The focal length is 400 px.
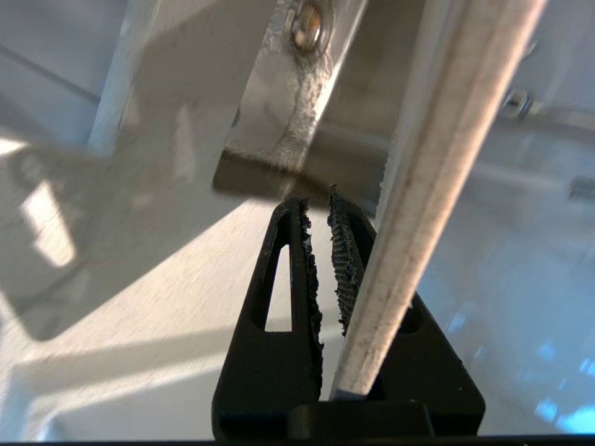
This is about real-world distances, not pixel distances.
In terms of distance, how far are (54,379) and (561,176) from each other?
0.712 m

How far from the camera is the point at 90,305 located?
323 mm

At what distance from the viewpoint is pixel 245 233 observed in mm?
430

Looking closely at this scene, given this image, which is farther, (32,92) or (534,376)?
(534,376)

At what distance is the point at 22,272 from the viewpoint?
272mm

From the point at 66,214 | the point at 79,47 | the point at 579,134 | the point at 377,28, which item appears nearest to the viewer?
the point at 66,214

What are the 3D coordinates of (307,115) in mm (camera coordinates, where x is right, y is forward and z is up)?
(16, 752, 202)

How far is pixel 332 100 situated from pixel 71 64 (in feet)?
1.686

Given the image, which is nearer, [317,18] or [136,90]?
[136,90]

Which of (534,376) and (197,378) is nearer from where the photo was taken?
(197,378)

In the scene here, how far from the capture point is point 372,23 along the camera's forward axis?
72.3 centimetres

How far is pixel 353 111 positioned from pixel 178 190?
47.8 centimetres

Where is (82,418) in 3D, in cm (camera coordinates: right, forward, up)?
(-16.3, 29.2, -14.8)

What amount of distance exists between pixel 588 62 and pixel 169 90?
2.135 ft

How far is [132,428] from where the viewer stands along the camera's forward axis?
1.003 ft

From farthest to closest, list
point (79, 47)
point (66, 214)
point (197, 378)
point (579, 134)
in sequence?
1. point (579, 134)
2. point (197, 378)
3. point (79, 47)
4. point (66, 214)

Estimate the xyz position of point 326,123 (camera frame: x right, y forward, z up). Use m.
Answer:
(0.054, 0.764, 0.190)

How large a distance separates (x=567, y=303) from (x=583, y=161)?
0.220 meters

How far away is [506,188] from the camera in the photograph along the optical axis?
0.667 metres

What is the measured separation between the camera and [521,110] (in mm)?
644

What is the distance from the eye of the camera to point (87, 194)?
0.936 feet

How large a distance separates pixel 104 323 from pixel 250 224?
172mm

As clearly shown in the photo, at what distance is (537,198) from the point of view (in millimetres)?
643
